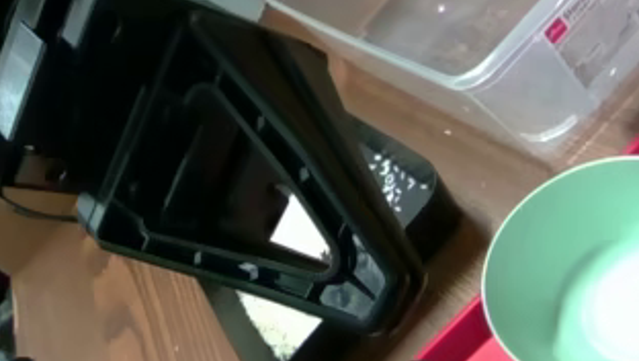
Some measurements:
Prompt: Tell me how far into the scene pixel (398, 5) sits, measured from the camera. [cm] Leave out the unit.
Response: 64.0

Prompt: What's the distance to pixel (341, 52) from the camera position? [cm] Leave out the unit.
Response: 60.1

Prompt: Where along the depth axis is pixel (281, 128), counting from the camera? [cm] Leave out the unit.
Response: 14.5

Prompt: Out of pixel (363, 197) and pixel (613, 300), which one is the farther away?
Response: pixel (613, 300)

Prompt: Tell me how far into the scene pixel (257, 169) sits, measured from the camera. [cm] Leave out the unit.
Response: 17.6

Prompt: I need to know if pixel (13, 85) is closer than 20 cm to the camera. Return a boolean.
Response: true

